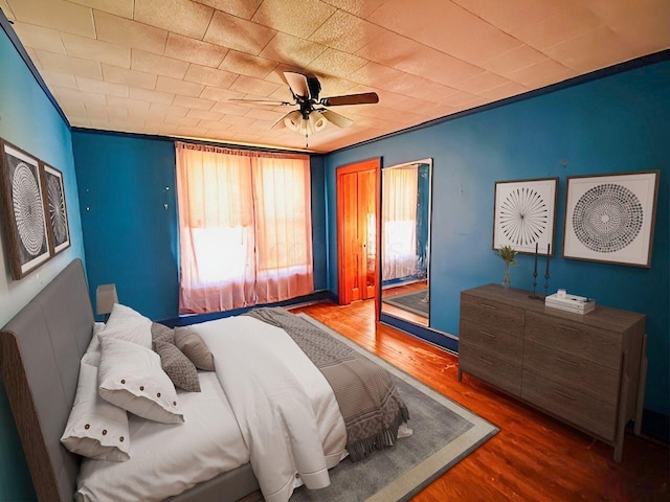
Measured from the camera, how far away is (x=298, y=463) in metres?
1.64

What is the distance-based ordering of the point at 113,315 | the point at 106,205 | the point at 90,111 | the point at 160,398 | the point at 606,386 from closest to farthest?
the point at 160,398
the point at 606,386
the point at 113,315
the point at 90,111
the point at 106,205

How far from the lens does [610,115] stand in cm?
215

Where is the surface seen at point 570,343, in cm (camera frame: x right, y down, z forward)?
(155, 61, 203)

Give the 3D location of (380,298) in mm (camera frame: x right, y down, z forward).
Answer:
(640, 669, 4305)

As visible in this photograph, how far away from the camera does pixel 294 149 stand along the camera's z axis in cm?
469

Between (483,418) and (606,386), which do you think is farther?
(483,418)

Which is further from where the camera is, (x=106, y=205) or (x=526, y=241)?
(x=106, y=205)

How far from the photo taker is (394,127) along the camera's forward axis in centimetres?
353

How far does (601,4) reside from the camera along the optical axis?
142 cm

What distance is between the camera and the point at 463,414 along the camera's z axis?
2.36 m

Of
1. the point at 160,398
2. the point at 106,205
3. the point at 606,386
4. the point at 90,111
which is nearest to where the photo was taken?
the point at 160,398

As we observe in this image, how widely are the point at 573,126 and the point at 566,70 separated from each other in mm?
419

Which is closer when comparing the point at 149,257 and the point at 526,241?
the point at 526,241

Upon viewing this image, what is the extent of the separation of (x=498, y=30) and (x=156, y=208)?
389 centimetres

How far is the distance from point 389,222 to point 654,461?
3.10m

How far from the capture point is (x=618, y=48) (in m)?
1.83

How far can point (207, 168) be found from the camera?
13.2 ft

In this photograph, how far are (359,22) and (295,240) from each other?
354 centimetres

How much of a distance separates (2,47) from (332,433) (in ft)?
8.40

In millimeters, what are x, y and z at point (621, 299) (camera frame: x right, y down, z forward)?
(2043, 347, 2186)

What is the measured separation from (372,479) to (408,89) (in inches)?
106

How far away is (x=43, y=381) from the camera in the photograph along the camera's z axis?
1.16 metres
